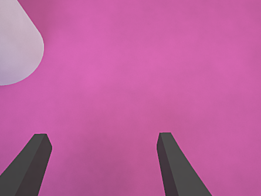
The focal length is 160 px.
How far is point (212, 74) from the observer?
0.711ft

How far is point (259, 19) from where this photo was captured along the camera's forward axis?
0.245 metres

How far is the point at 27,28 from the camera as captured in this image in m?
0.153

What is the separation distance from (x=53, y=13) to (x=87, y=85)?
110 millimetres

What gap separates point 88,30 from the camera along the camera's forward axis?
0.208 meters

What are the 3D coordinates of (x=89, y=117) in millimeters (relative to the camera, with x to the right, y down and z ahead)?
(-47, 22, 185)

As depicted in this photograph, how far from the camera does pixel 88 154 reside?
6.97 inches

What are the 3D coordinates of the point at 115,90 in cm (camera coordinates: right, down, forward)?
(-1.9, -1.0, 19.6)

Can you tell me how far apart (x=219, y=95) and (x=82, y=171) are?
0.183 meters

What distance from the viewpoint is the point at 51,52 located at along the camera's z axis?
0.640 ft

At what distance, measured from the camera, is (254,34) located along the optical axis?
0.781 feet

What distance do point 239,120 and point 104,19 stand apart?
21.2cm

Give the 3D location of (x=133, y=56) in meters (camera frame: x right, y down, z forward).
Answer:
(0.003, -0.053, 0.208)

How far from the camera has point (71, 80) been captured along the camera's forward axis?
191mm

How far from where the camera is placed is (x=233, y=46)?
0.230m
